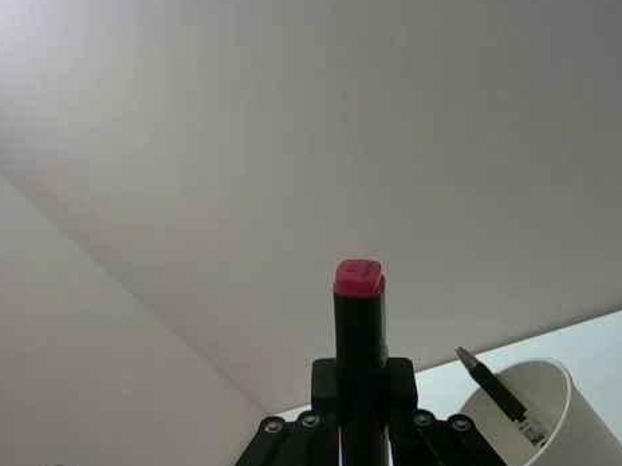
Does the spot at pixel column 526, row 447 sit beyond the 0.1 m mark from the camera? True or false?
true
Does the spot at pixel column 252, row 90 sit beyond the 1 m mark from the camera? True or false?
false
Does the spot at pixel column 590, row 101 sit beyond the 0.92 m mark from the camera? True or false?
false
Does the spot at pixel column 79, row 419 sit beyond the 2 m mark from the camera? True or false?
false
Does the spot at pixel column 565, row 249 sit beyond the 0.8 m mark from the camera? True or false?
false
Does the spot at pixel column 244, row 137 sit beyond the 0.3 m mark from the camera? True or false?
true
